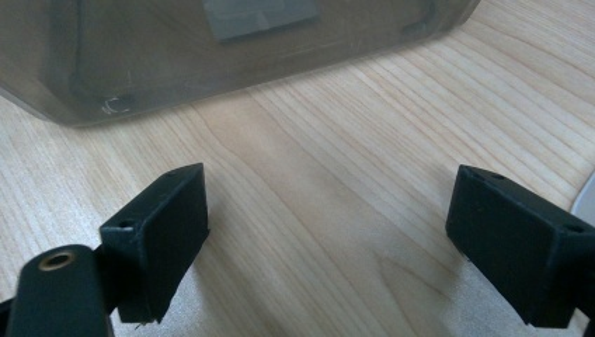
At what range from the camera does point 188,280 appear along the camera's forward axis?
3.69 inches

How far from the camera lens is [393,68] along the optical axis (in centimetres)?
13.4

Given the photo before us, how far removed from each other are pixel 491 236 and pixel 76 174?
134 mm

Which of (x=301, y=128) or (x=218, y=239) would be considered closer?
(x=218, y=239)

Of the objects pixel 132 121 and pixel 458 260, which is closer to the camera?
pixel 458 260

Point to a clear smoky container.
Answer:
[232,48]

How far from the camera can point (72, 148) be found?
0.117 meters

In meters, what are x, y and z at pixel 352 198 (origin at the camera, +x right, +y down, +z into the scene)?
(0.019, 0.011, 0.106)

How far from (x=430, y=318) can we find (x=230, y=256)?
6.2 centimetres

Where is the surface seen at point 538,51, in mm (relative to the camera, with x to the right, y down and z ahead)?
(110, -54, 139)

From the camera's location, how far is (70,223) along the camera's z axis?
0.103 meters

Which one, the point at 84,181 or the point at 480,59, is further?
the point at 480,59

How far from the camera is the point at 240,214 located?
104 mm

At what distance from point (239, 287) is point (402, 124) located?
3.32 inches

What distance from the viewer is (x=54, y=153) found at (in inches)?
4.55

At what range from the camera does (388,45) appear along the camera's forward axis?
141 mm

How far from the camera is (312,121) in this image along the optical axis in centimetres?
12.1

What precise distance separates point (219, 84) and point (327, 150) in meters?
0.052
